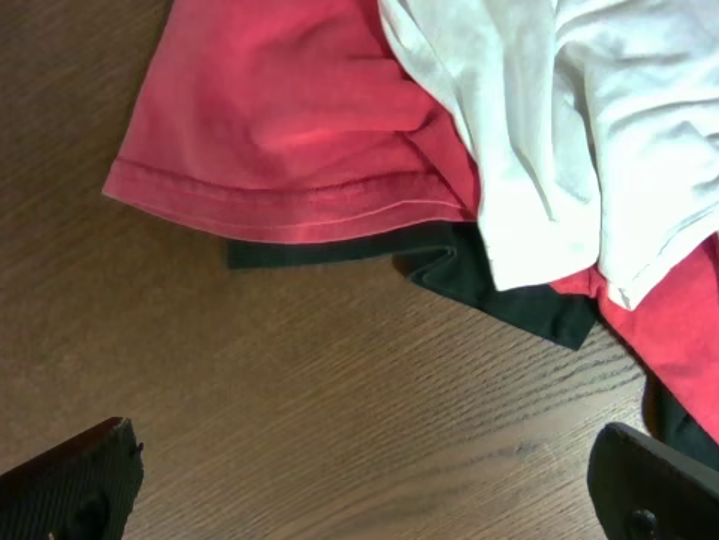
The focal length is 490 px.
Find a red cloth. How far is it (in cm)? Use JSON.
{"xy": [286, 150], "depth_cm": 19.6}
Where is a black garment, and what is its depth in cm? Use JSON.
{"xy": [436, 249], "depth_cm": 19.5}
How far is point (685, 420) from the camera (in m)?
0.20
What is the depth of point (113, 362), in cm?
20.9
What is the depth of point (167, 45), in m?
0.20
